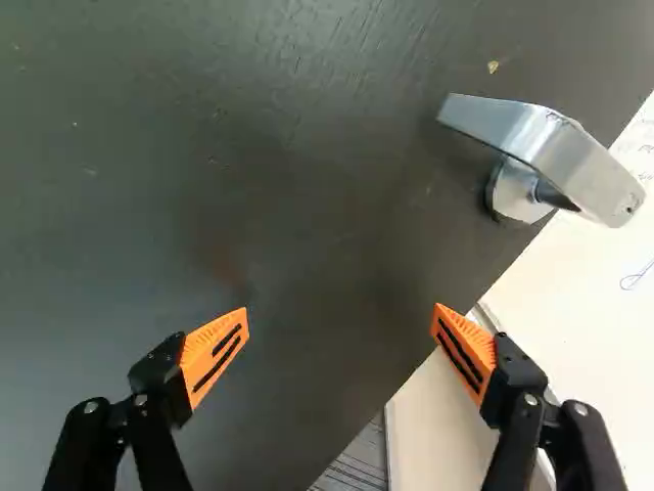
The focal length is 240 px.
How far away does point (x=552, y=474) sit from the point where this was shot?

approximately 40.0 cm

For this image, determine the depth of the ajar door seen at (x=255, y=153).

approximately 13.5 cm

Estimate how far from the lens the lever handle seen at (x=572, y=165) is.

approximately 11.3 cm

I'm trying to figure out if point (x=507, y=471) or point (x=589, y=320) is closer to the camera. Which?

point (x=507, y=471)

